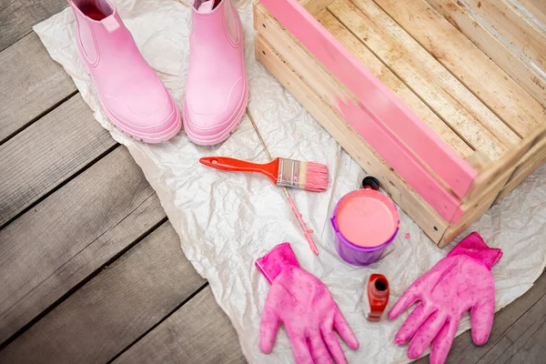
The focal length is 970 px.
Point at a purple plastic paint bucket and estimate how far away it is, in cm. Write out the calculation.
Location: (364, 224)
Opposite edges: (355, 265), (375, 179)
Size in pixels = √((375 - 355)² + (265 - 179)²) = 88 px
Physical size ≈ 13.7 cm
Distance = focal length · physical size / size in pixels = 970 · 13.7 / 88 = 151.0 cm
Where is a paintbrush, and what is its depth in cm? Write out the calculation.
Location: (278, 171)
Opposite edges: (199, 159), (327, 178)
Size in pixels = √((327 - 199)² + (178 - 159)²) = 129 px
Physical size ≈ 21.2 cm
Distance = focal length · physical size / size in pixels = 970 · 21.2 / 129 = 159.4 cm
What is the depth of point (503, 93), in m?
1.62
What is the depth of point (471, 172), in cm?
135.5
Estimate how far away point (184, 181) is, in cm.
162.5
